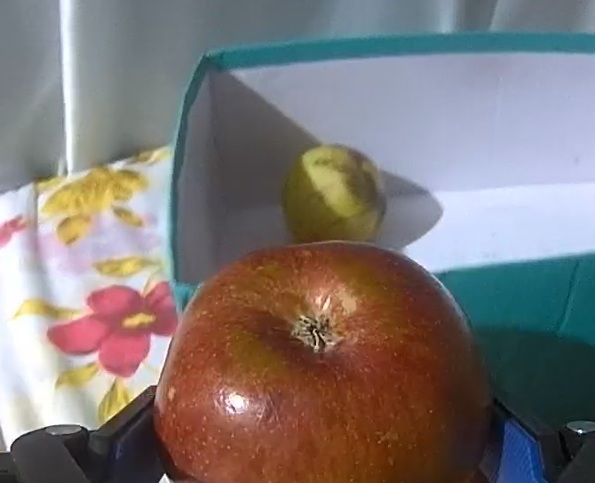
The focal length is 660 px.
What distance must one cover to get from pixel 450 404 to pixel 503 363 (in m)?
0.123

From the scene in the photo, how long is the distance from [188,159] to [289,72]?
104 mm

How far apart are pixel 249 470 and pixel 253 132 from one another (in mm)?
299

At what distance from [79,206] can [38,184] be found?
54 millimetres

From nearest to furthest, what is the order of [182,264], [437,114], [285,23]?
[182,264], [437,114], [285,23]

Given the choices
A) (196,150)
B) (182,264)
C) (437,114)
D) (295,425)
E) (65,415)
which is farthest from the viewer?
(437,114)

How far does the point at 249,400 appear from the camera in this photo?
0.100 m

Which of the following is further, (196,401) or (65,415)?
(65,415)

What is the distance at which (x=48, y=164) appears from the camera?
0.457 meters

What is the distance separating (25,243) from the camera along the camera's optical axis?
394 millimetres

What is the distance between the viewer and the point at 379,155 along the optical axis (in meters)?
0.398

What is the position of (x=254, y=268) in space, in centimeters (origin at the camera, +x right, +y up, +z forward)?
(-0.8, -0.5, 11.7)

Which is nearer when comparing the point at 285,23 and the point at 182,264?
the point at 182,264

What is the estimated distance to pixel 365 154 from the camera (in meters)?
0.396

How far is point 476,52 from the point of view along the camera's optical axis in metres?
0.361

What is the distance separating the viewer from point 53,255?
1.269ft

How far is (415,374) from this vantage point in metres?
0.102

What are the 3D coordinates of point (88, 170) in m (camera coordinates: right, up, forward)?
(-0.152, 0.052, 0.466)

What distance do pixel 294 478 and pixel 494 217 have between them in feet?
1.053

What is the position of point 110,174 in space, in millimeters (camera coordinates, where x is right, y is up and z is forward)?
(-133, 47, 457)

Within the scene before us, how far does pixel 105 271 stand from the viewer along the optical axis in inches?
14.62

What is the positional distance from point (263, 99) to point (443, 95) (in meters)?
0.105

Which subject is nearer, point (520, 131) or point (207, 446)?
point (207, 446)
